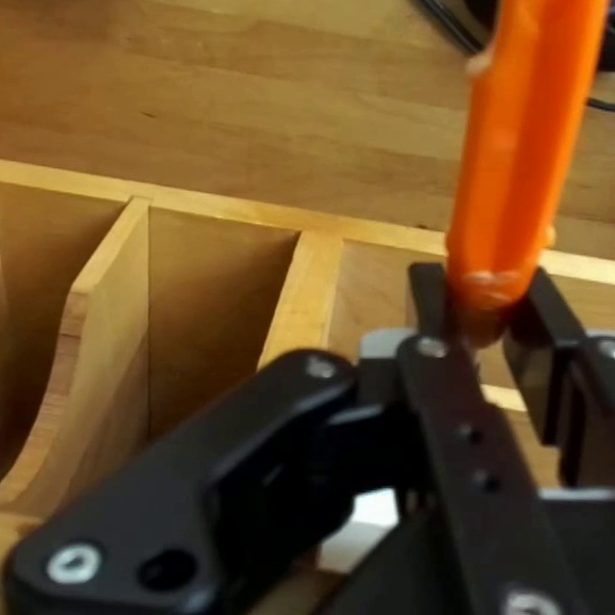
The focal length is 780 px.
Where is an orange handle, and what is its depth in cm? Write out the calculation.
Position in the image: (535, 64)
Endpoints: (473, 61), (589, 90)
Size in pixels = sqrt((589 - 473)^2 + (90 - 61)^2) = 120 px
Real size: about 2.0 cm
Distance = focal length * real size / size in pixels = 780 * 2.0 / 120 = 13.0 cm
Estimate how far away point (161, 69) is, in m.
0.464
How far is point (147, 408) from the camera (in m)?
0.377
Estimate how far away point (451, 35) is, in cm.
43.3
